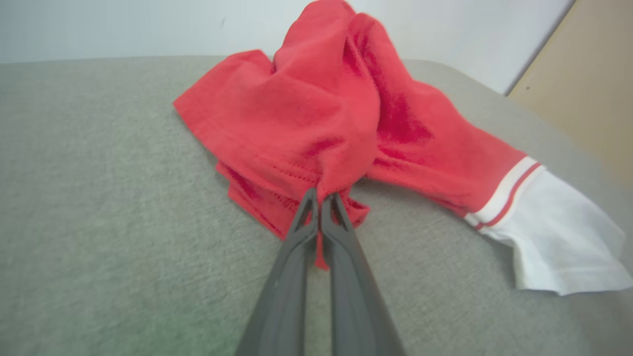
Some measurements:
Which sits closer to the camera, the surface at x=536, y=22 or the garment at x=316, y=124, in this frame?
the garment at x=316, y=124
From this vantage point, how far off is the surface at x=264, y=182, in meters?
0.133 meters
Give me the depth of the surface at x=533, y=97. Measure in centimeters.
93.3 centimeters
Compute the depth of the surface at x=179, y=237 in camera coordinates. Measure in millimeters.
115 millimeters
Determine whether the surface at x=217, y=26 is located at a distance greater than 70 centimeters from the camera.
no
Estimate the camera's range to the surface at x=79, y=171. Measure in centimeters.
12.4 centimeters
